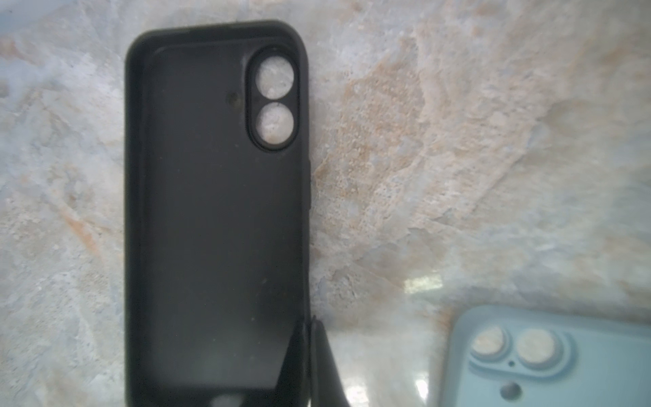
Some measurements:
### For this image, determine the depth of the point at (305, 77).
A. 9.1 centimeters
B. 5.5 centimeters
A

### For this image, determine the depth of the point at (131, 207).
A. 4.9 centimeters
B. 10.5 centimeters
B

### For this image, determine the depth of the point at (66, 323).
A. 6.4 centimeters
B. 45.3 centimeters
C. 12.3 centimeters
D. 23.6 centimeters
C

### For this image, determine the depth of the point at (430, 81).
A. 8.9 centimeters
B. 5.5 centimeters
A

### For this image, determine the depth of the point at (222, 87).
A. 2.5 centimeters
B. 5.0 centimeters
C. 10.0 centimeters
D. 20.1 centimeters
C

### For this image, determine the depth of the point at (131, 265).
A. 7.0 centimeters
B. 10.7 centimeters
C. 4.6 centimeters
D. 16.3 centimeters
B

